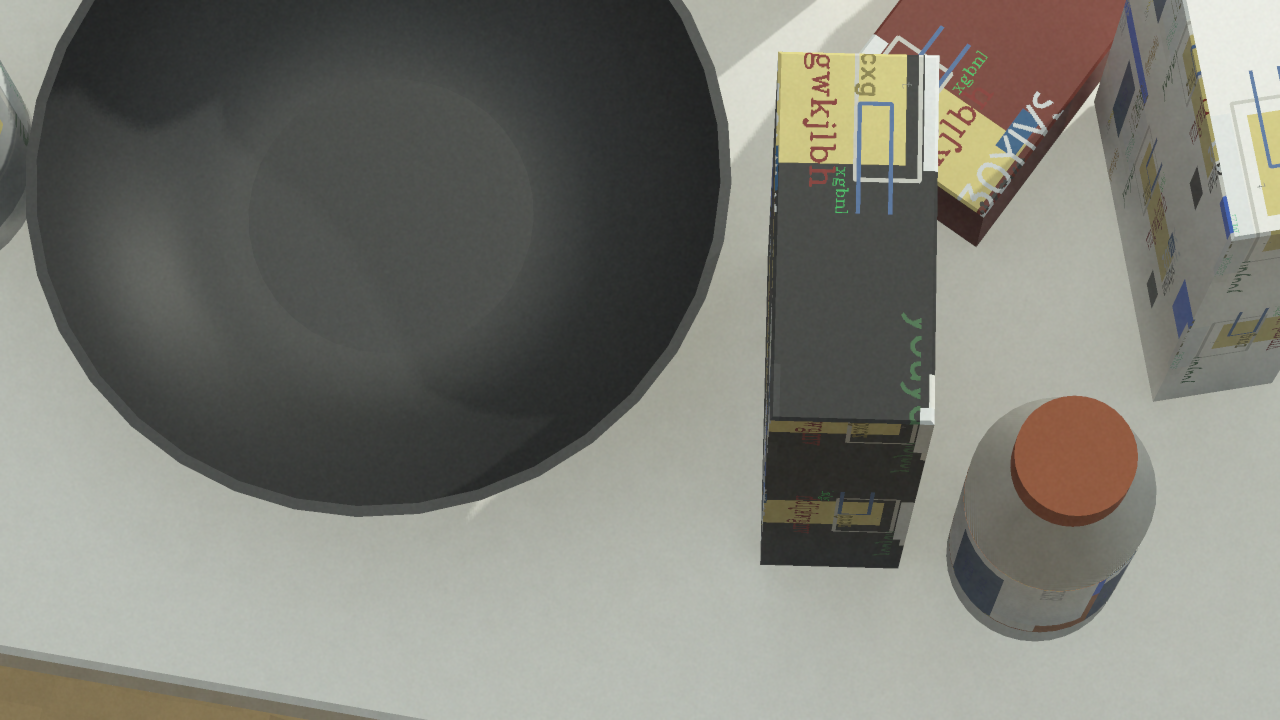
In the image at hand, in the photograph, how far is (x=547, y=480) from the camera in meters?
1.031

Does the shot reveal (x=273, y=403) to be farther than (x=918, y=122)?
Yes

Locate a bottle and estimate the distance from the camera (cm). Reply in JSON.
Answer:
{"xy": [1049, 517], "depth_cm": 90.5}

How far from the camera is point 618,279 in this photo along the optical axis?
1028 millimetres

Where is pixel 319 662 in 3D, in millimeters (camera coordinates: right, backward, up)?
(-88, -1019, -83)

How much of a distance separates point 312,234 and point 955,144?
0.183 metres

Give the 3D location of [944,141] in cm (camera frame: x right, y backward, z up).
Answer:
(8.4, -102.0, 6.0)

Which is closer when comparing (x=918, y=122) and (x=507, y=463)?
(x=918, y=122)

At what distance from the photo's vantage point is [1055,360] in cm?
103.6

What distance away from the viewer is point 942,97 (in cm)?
102.3

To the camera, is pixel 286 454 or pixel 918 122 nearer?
pixel 918 122

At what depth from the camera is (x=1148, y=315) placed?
3.333 ft

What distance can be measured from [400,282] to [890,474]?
193mm

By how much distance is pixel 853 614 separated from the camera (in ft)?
3.345

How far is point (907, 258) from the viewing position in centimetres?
86.2

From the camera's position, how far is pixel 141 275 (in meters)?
1.029

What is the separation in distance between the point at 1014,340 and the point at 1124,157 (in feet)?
0.202

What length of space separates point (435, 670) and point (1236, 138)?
0.911 ft
